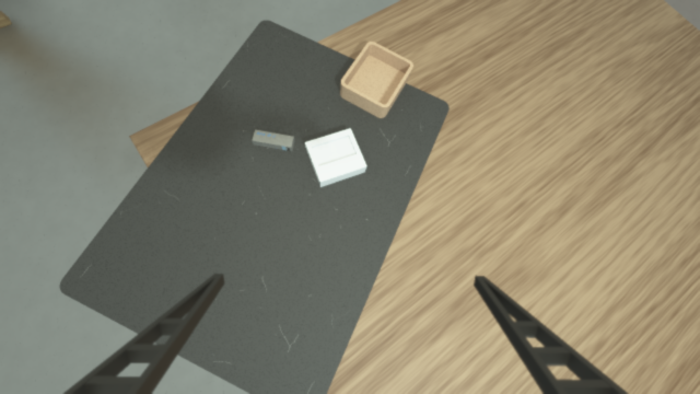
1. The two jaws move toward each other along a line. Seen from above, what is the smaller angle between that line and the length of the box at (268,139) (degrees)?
8
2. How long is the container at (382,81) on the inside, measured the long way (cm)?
7.9
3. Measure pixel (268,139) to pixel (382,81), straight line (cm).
18.4
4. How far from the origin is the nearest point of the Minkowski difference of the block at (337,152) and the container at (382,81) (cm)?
4.7
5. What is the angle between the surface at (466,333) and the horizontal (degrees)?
0
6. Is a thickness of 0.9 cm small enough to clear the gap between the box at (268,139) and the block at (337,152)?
yes
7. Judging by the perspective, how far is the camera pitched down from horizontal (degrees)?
73
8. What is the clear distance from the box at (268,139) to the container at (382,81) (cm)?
9.4
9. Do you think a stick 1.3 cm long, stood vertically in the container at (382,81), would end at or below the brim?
yes
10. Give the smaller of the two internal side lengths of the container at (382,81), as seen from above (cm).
6.5
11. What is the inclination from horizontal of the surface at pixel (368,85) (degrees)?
0
